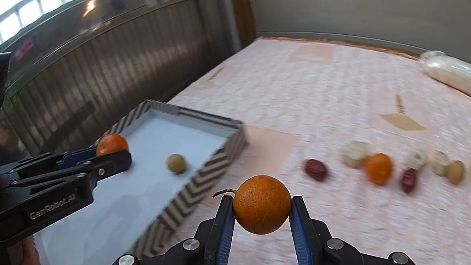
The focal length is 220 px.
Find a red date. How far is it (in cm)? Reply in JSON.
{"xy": [408, 181], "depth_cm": 18.2}
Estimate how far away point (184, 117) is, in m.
0.321
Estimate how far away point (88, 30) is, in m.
0.302
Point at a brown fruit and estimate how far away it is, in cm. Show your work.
Pixel: (314, 168)
Endpoints: (305, 161), (326, 176)
Apparent size = √((326 − 305)² + (176 − 161)²) = 26 px
Actual size ≈ 2.7 cm
Distance from the camera = focal length × actual size ÷ apparent size = 220 × 2.7 ÷ 26 = 22.8 cm
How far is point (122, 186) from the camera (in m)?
0.253
